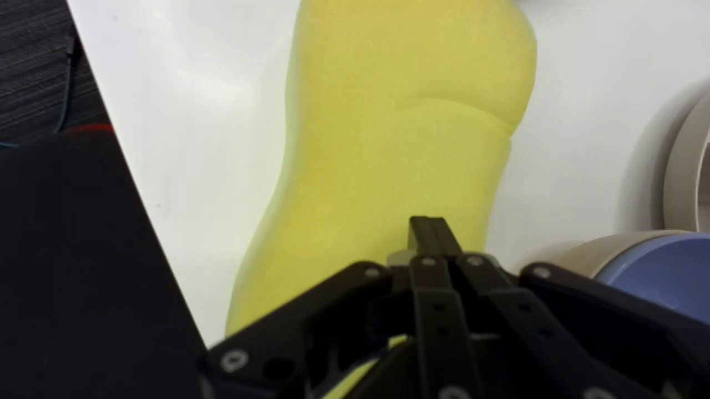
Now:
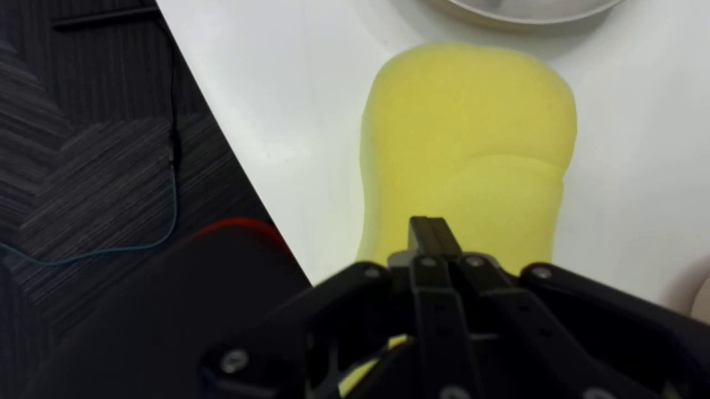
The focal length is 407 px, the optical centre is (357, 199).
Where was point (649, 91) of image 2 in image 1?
[571, 72]
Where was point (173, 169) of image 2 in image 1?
[70, 64]
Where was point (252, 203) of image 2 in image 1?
hidden
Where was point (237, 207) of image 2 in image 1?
hidden
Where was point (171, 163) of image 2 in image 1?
[68, 56]
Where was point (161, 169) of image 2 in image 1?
[55, 60]
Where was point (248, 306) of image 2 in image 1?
[108, 227]
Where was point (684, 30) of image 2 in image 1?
[620, 19]
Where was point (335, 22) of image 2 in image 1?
out of view
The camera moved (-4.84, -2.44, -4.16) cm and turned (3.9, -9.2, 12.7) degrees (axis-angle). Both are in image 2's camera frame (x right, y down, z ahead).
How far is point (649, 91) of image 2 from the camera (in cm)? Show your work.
Match in image 1: (571, 72)
Lens distortion: small
With the camera's turn undone = (571, 72) rotated by (-3.9, 9.2, -12.7) degrees = (621, 37)
Shift in y = 37 - 91 = -54 px
Pixels from centre = 37 - 199 = -162 px
Depth = (focal length * move down - pixels from centre * move ahead) / shift = (407 * (-2.44) - (-162) * (-4.16)) / (-54) = (-993.08 - 673.92) / (-54) = -1667 / (-54) = 30.9 cm
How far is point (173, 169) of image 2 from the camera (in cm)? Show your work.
Match in image 1: (70, 64)
Lens distortion: small
With the camera's turn undone = (70, 64) rotated by (-3.9, 9.2, -12.7) degrees = (145, 157)
Shift in x = 145 - 173 = -28 px
Pixels from centre = 145 - 357 = -212 px
Depth = (focal length * move right - pixels from centre * move ahead) / shift = (407 * (-4.84) - (-212) * (-4.16)) / (-28) = (-1969.88 - 881.92) / (-28) = -2851.8 / (-28) = 101.9 cm
